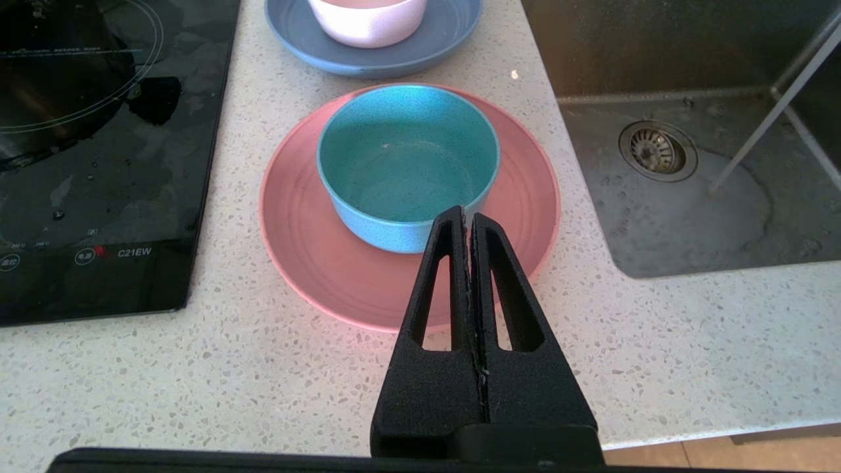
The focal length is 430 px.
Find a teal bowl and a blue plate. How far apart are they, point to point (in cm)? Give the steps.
Teal bowl: at (410, 142), depth ~ 31.9 cm
Blue plate: at (398, 60), depth ~ 38.1 cm
Difference across the image ~ 8.9 cm
Depth difference = 38.1 - 31.9 = 6.2 cm
Straight-line distance = sqrt(difference across the image**2 + depth difference**2) = sqrt(8.9**2 + 6.2**2) = 10.8 cm
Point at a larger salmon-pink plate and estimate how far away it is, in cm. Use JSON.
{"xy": [349, 276], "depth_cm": 28.1}
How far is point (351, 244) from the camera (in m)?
0.296
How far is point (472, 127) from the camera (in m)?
0.289
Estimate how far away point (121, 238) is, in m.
0.299
